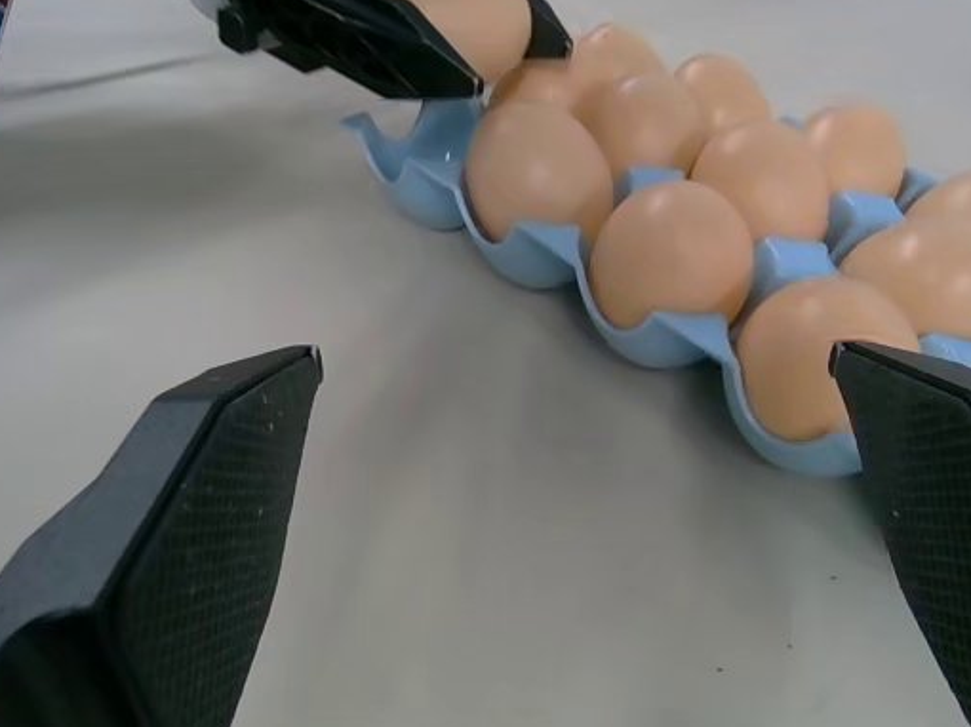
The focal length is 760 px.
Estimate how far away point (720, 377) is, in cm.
21.5
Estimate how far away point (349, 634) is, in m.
0.143
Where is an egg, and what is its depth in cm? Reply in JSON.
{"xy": [673, 250], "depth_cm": 18.3}
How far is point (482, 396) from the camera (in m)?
0.199
